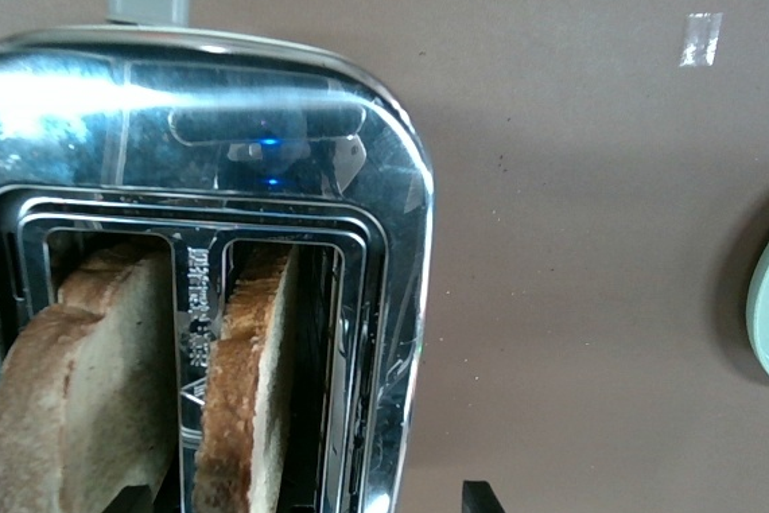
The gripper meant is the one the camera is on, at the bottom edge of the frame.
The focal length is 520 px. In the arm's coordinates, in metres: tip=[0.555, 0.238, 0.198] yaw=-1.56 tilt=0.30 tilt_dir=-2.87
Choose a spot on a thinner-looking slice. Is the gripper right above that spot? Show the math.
Thinner-looking slice: at (248, 389)
Spot straight below the gripper: (308, 427)
Error right in the picture ≈ -0.015 m
Error up in the picture ≈ 0.043 m
Picture right, in the arm's axes = (cos(yaw), sin(yaw)) = (cos(-1.56), sin(-1.56)) = (0.011, -1.000)
Picture up, in the arm's axes = (-sin(yaw), cos(yaw)) = (1.000, 0.011)
Move = error right × picture right + error up × picture up = -0.015 × (0.011, -1.000) + 0.043 × (1.000, 0.011) = (0.043, 0.015) m
Goal = tip + move = (0.555, 0.238) + (0.043, 0.015) = (0.598, 0.253) m
Distance to move = √(0.043² + 0.015²) = 0.046 m
Lined up (within 0.02 m)? 0.046 ≥ 0.02, so no
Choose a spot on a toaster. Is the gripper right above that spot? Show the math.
Toaster: at (214, 144)
Spot straight below the gripper: (308, 427)
Error right in the picture ≈ -0.021 m
Error up in the picture ≈ 0.105 m
Picture right, in the arm's axes = (cos(yaw), sin(yaw)) = (cos(-1.56), sin(-1.56)) = (0.011, -1.000)
Picture up, in the arm's axes = (-sin(yaw), cos(yaw)) = (1.000, 0.011)
Move = error right × picture right + error up × picture up = -0.021 × (0.011, -1.000) + 0.105 × (1.000, 0.011) = (0.105, 0.022) m
Goal = tip + move = (0.555, 0.238) + (0.105, 0.022) = (0.660, 0.260) m
Distance to move = √(0.105² + 0.022²) = 0.107 m
Lined up (within 0.02 m)? 0.107 ≥ 0.02, so no
